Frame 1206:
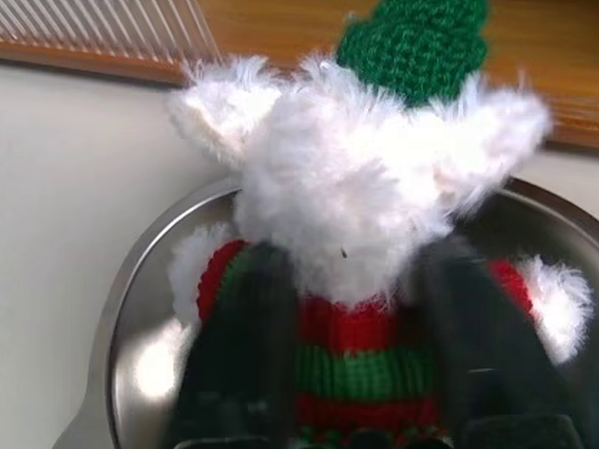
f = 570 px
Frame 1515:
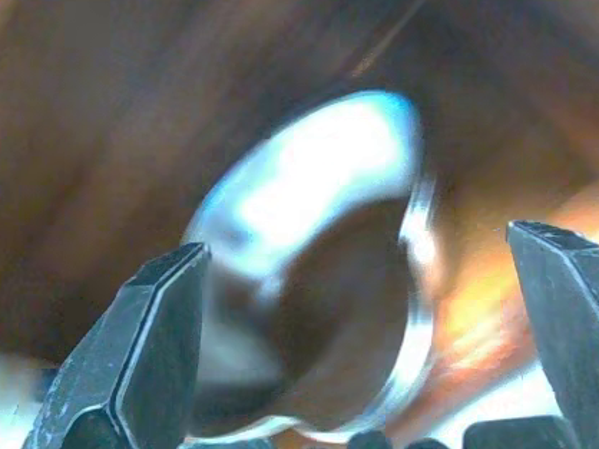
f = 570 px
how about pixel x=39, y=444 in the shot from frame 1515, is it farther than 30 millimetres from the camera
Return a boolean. True
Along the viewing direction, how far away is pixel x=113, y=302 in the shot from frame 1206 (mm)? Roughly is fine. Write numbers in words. One hundred sixty-six millimetres.
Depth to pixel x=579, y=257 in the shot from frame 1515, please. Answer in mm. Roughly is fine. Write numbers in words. Eighty-seven millimetres.
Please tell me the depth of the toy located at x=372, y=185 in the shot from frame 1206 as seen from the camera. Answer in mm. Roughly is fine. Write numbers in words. Ninety-three millimetres.
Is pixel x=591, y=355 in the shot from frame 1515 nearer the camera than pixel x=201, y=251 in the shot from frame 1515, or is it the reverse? Pixel x=591, y=355 in the shot from frame 1515.
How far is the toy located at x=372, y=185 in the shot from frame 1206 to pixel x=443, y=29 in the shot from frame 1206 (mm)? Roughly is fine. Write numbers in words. Thirty-three millimetres.
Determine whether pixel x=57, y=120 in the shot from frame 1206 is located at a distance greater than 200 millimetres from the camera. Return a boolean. True
